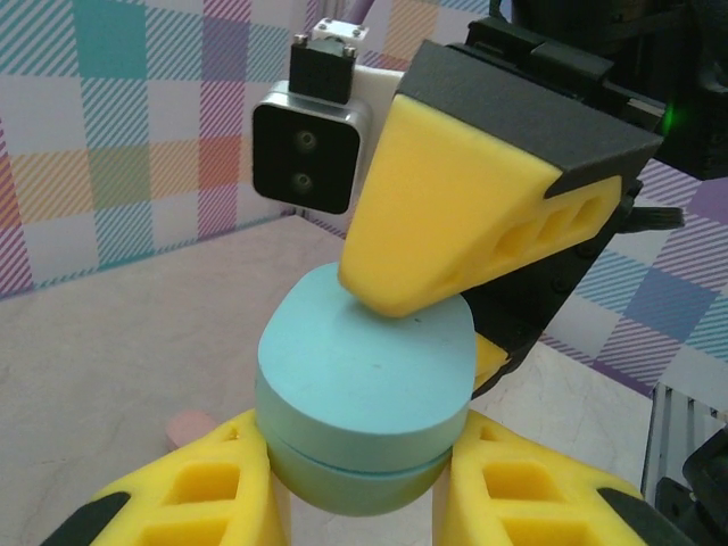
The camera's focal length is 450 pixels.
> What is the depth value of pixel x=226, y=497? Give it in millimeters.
69 mm
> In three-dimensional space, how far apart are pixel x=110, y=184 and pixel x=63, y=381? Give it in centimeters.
29.4 cm
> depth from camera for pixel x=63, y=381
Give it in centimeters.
45.6 cm
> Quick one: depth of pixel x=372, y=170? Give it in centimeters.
8.3 cm
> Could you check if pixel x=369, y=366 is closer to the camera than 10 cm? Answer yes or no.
yes
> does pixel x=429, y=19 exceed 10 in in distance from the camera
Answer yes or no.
yes
